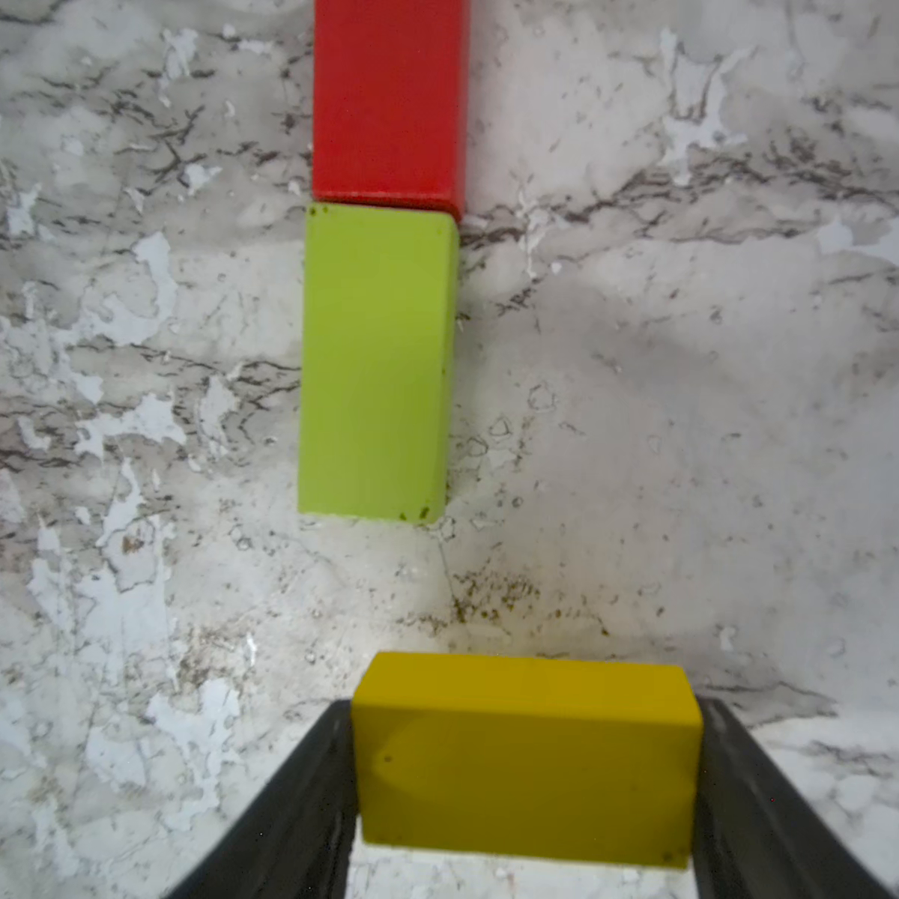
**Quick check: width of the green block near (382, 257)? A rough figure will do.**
~3 centimetres

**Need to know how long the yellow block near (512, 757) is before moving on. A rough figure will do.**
~6 centimetres

